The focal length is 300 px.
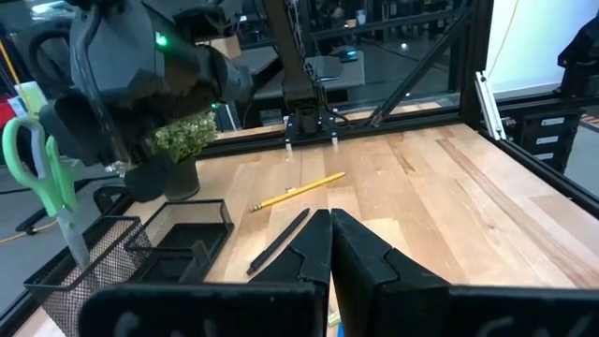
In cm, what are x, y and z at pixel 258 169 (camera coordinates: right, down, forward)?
(-9.2, -0.4, 63.7)

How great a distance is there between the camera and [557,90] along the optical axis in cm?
69.9

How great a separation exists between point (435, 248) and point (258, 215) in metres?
0.26

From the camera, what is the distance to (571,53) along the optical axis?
2.115 ft

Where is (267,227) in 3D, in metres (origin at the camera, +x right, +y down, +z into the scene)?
(-0.054, 0.084, 0.462)

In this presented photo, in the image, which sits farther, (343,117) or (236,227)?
(343,117)

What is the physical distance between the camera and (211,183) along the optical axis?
620 millimetres

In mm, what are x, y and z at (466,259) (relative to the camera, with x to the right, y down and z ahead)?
(189, 101, 346)

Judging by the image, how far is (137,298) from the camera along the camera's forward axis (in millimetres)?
35

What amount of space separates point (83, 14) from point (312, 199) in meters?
0.38

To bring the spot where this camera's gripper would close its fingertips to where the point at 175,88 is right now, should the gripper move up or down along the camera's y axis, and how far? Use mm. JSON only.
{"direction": "up", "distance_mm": 80}

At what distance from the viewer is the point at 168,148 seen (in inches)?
18.89

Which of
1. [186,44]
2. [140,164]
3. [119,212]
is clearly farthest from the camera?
[119,212]

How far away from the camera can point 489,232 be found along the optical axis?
0.38 m

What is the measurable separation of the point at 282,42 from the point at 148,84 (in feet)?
1.34

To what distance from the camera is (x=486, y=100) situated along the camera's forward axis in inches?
24.08

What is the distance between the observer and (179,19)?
230mm

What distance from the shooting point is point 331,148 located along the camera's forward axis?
0.67 m

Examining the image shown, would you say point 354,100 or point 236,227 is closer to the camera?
point 236,227

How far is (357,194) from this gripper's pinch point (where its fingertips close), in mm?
399

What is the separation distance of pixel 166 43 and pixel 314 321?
21.1 centimetres

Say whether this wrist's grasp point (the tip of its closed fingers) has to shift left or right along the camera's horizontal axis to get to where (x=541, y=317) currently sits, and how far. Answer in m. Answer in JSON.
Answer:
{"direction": "right", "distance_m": 0.018}

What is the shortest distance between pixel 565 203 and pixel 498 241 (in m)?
0.13

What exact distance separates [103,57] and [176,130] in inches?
11.14

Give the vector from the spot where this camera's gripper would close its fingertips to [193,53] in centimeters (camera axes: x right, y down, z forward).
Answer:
(-9.6, -11.1, 12.6)

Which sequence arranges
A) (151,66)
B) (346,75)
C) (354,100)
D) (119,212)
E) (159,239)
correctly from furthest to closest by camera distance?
(346,75) → (354,100) → (119,212) → (159,239) → (151,66)

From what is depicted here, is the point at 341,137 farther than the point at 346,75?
No
